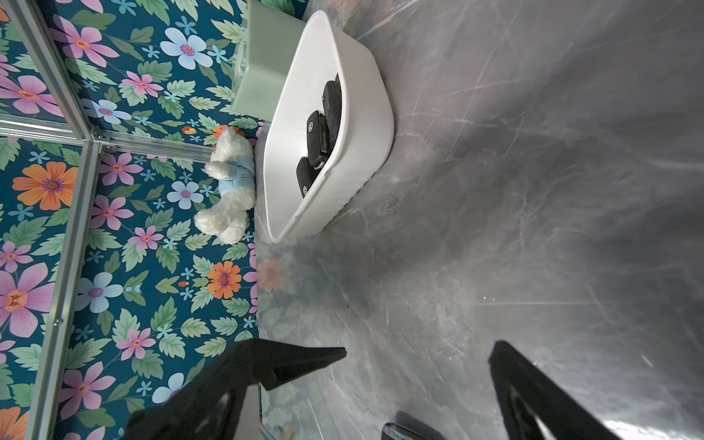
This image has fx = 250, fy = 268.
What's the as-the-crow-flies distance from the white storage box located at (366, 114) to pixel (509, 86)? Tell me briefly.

The distance is about 3.9 inches.

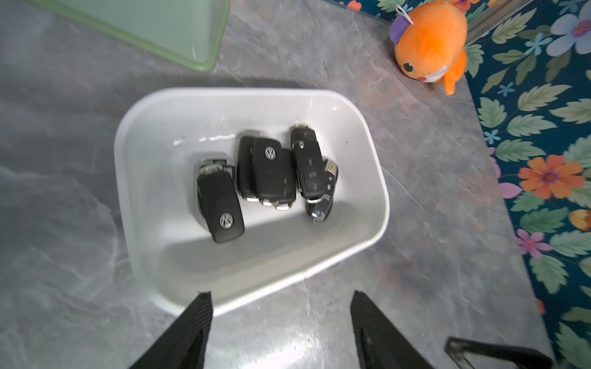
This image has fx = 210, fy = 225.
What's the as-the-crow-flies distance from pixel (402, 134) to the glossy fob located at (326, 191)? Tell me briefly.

The distance is about 8.8 inches.

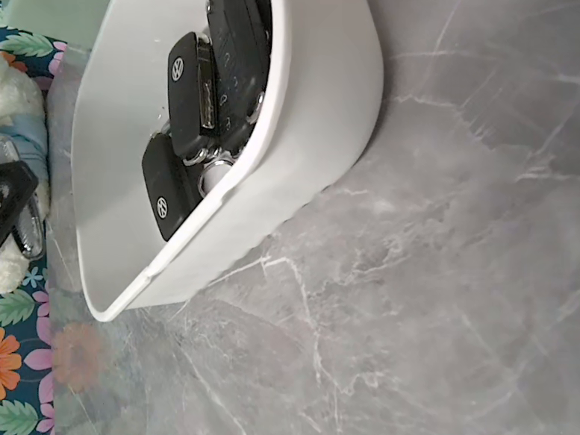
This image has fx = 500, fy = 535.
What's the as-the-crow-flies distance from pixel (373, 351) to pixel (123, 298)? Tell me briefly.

The distance is about 5.2 inches.

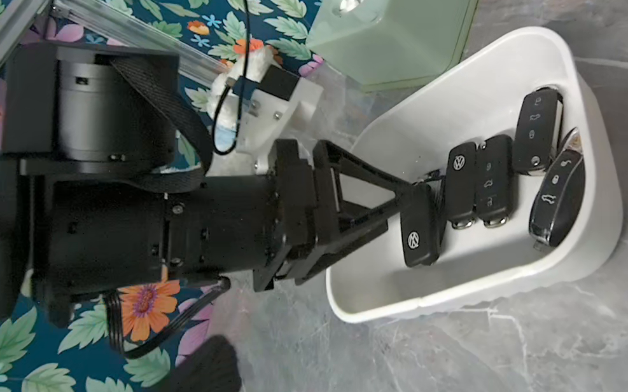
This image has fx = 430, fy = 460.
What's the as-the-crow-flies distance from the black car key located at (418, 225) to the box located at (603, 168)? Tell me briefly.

The distance is about 6.5 inches.

